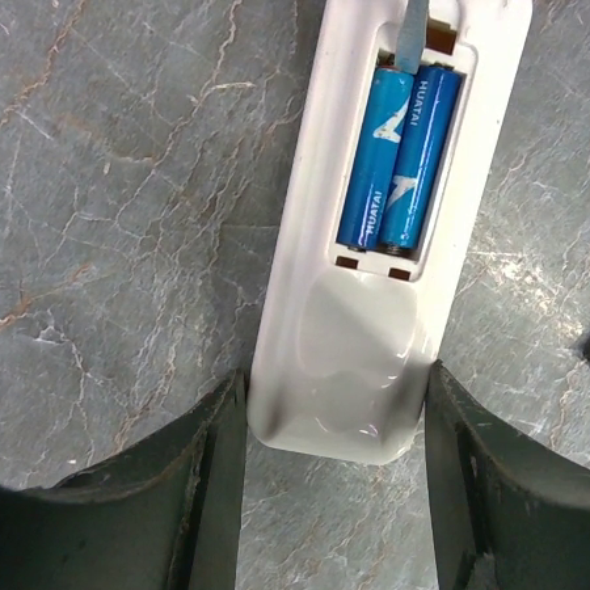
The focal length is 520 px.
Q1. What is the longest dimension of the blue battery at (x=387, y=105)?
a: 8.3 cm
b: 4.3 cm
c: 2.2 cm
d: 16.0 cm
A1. b

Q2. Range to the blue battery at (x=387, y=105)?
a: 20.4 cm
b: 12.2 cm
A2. b

